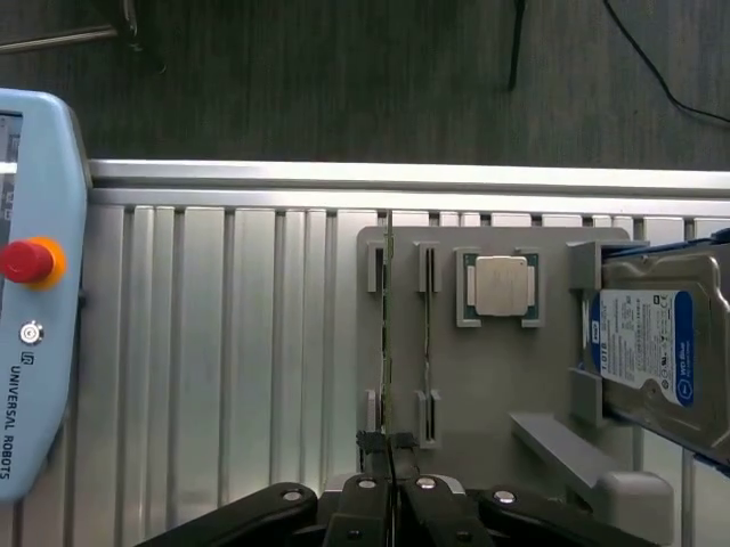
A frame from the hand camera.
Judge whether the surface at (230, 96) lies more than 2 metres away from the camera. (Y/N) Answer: N
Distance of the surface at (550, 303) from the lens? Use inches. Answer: approximately 13.3 inches
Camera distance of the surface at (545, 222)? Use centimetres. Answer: approximately 34.7 centimetres
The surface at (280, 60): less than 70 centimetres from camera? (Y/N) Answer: N
